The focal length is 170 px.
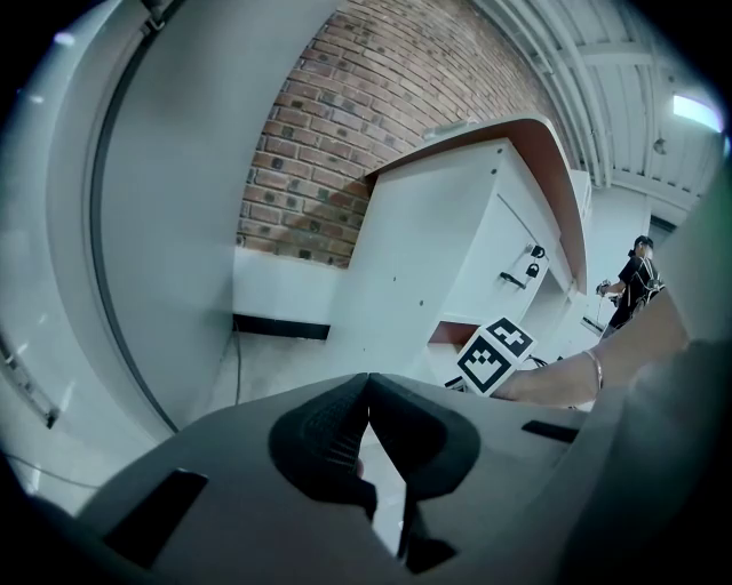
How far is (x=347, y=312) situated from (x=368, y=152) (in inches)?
24.80

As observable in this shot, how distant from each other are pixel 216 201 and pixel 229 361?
1.830 ft

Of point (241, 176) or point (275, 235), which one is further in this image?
point (275, 235)

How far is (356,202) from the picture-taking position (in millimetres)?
657

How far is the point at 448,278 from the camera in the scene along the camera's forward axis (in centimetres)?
22.8

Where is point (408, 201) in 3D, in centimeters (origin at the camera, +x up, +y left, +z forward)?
(19.8, -9.4, 35.2)

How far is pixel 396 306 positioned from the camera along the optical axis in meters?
0.34

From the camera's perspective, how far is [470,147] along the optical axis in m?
0.20

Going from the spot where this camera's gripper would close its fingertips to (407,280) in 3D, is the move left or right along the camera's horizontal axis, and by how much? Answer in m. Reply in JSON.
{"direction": "right", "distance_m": 0.070}

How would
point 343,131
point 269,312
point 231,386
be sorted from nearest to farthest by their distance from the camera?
point 231,386 → point 343,131 → point 269,312

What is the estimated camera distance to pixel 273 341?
0.70 metres

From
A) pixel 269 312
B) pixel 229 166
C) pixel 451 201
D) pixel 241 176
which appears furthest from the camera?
pixel 269 312

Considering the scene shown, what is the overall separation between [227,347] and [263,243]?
1.463 ft

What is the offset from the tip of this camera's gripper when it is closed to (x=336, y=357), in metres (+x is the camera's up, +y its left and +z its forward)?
(-0.196, 0.118, 0.512)

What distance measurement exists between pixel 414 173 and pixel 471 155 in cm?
16.6

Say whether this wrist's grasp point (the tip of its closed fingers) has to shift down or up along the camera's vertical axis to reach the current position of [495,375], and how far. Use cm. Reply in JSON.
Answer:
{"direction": "down", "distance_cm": 3.5}

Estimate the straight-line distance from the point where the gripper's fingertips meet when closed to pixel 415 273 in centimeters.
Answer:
22.1

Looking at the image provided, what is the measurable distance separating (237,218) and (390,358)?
622mm

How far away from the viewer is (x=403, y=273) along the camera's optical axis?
0.33 metres

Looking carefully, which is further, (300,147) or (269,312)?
(269,312)

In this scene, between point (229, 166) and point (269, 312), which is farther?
point (269, 312)

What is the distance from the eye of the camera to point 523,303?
341 mm

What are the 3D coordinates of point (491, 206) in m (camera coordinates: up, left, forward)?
(0.111, -0.163, 0.184)

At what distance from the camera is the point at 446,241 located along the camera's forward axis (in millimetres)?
242

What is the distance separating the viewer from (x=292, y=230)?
624mm

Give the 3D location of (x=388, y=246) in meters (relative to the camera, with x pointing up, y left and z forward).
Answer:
(0.109, -0.054, 0.412)

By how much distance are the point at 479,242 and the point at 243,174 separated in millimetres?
625
